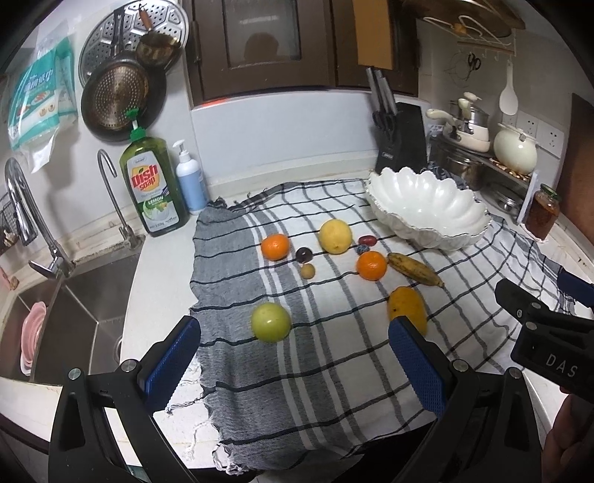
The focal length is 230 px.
Q: Tell which is farther away: point column 355, row 305 or point column 429, row 212. Reply in plain English.
A: Ranking point column 355, row 305 and point column 429, row 212 by depth, the farther comes out as point column 429, row 212.
Q: Now find how far point column 351, row 263 is from point column 429, row 212. Answer in cm. Reply in plain English.
A: distance from point column 429, row 212 to point column 351, row 263 is roughly 27.1 cm
Q: Of the two, point column 351, row 263 and point column 256, row 228, which one is farther back? Reply in plain English.
A: Comparing point column 256, row 228 and point column 351, row 263, the more distant object is point column 256, row 228.
Q: Point column 454, row 205 or point column 146, row 416, which one's closer? Reply in plain English.
A: Comparing how far point column 146, row 416 and point column 454, row 205 are from the camera, the nearer is point column 146, row 416.
